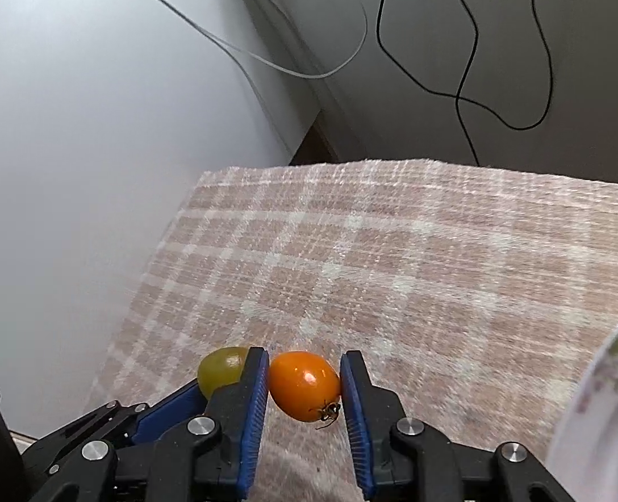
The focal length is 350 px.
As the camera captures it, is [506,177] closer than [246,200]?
Yes

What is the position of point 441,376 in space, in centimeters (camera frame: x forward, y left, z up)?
(15.7, -6.6, -6.1)

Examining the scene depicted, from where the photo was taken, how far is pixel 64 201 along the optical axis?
0.888ft

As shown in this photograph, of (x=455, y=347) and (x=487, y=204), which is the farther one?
(x=487, y=204)

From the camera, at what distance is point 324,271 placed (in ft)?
0.74

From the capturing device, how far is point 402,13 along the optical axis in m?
0.35

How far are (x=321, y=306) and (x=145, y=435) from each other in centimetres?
12.6

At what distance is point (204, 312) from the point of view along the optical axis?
0.25 m

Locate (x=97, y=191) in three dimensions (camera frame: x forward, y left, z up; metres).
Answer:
(0.299, 0.208, 0.062)

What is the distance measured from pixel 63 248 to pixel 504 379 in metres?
0.36

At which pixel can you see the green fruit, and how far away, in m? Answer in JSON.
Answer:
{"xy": [222, 369], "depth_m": 0.139}

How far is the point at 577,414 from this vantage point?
0.302 ft

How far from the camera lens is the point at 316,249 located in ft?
0.78

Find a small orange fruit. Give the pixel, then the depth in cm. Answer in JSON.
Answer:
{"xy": [303, 385], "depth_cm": 11.6}

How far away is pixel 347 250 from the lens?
0.23 metres

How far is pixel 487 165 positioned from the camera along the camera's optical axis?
0.50m

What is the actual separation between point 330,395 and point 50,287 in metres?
0.29

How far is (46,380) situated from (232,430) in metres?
0.32

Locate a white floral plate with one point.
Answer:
(599, 367)

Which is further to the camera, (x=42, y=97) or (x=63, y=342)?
(x=63, y=342)
